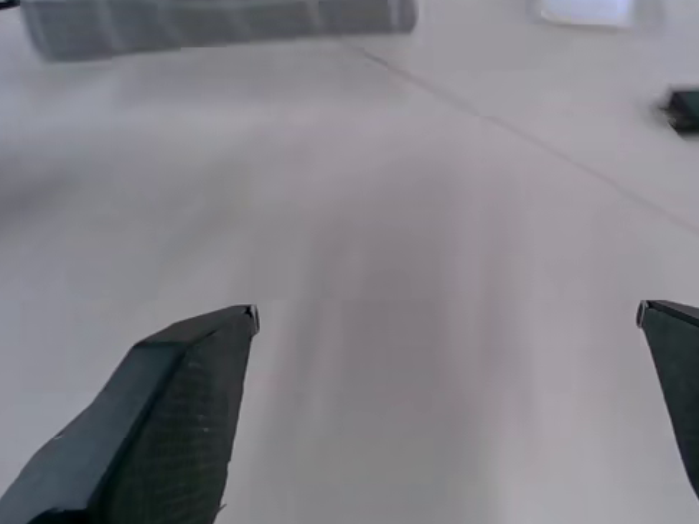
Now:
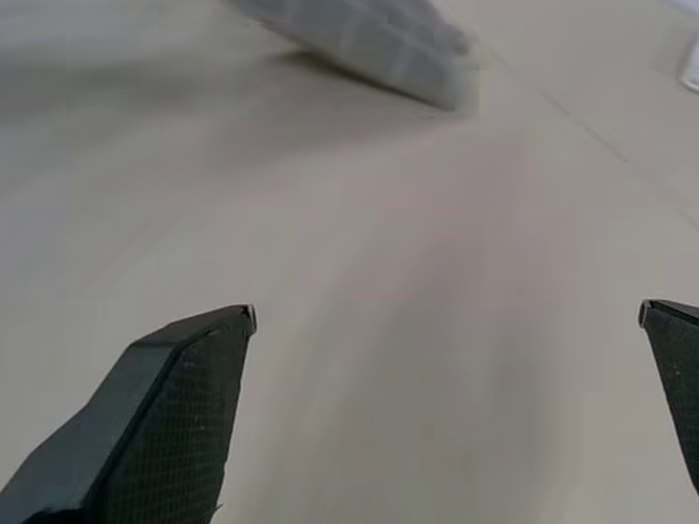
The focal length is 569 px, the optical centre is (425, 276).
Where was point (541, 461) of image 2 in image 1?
[442, 454]
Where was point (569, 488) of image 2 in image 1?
[471, 473]
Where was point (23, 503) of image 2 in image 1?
on the gripper
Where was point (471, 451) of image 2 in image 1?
[374, 465]
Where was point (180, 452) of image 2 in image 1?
on the gripper
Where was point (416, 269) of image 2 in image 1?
[293, 295]
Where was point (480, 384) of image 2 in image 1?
[372, 394]
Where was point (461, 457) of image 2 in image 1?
[365, 474]
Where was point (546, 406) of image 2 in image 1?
[439, 398]
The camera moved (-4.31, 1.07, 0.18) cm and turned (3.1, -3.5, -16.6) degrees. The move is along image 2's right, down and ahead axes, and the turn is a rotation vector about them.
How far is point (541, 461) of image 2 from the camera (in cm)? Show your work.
In image 1: (442, 454)
Lens distortion: small
With the camera's turn undone = (442, 454) rotated by (-3.1, 3.5, 16.6) degrees = (420, 491)
Parallax in x = 420 − 541 = -121 px
Pixels from centre = 420 − 425 = -5 px
Depth = (focal length × move right − pixels from centre × move ahead) / parallax = (569 × (-4.31) − (-5) × 0.18) / (-121) = (-2452.39 − (-0.9)) / (-121) = -2451.49 / (-121) = 20.3 cm
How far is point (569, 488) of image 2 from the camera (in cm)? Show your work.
In image 1: (471, 473)
Lens distortion: small
With the camera's turn undone = (471, 473) rotated by (-3.1, 3.5, 16.6) degrees = (443, 519)
Parallax in x = 443 − 569 = -126 px
Pixels from centre = 443 − 425 = 18 px
Depth = (focal length × move right − pixels from centre × move ahead) / parallax = (569 × (-4.31) − 18 × 0.18) / (-126) = (-2452.39 − 3.24) / (-126) = -2455.63 / (-126) = 19.5 cm
